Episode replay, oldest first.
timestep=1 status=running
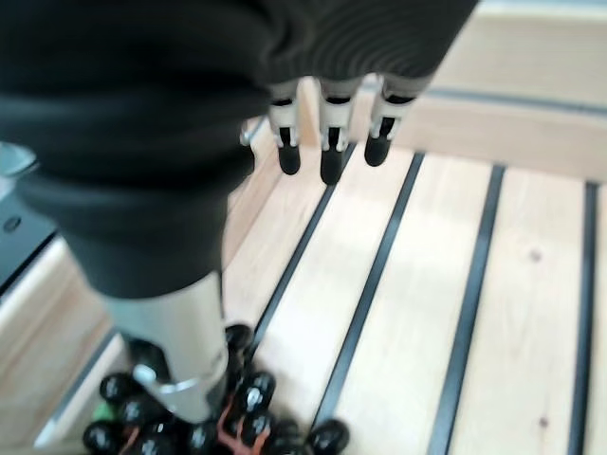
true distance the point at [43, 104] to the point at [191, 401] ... 9.4 centimeters
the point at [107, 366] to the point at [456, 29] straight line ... 25.5 centimeters
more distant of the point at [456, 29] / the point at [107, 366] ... the point at [107, 366]
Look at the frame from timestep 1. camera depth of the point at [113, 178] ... 5.2 centimeters
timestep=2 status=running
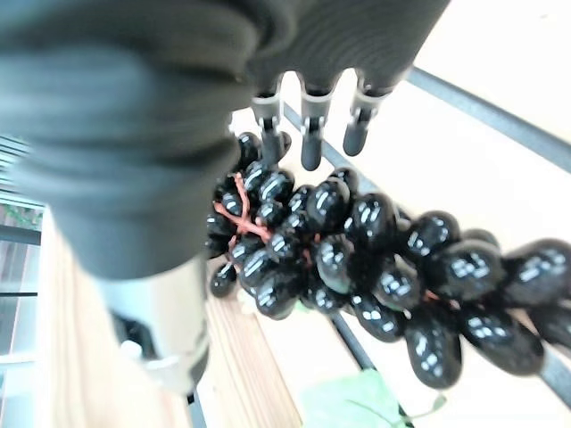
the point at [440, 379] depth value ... 10.6 centimeters
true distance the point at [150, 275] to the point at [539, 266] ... 12.6 centimeters
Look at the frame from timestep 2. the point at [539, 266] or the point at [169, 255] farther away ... the point at [539, 266]
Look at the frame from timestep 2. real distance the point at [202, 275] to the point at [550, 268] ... 11.6 centimeters
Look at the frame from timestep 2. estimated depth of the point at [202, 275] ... 7.7 centimeters
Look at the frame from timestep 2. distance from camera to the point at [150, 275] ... 6.5 centimeters
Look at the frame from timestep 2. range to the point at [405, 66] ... 8.2 centimeters
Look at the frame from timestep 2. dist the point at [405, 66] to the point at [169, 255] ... 8.5 centimeters
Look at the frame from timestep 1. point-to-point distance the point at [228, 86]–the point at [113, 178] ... 2.5 centimeters
